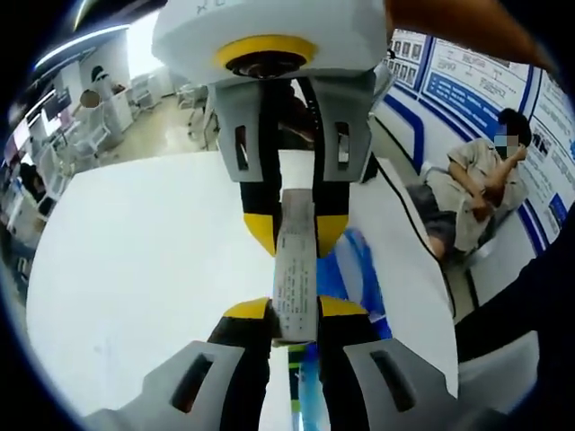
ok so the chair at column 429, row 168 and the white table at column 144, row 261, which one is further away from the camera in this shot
the chair
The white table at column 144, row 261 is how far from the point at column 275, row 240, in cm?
approx. 25.4 centimeters
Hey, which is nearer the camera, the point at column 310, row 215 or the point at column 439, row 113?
the point at column 310, row 215
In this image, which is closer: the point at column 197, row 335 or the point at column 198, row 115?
the point at column 197, row 335
